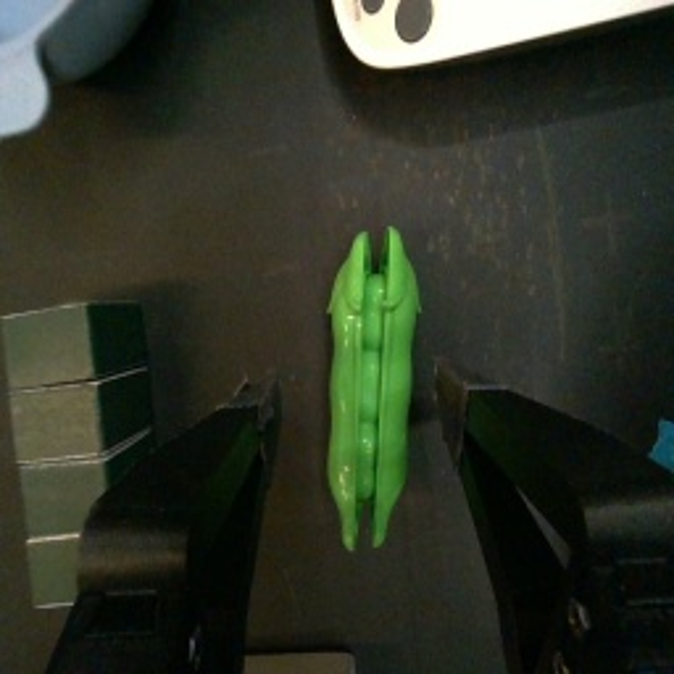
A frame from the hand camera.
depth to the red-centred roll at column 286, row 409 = not in view
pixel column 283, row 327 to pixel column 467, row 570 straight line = 11.7 cm
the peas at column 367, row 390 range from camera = 16.4 cm
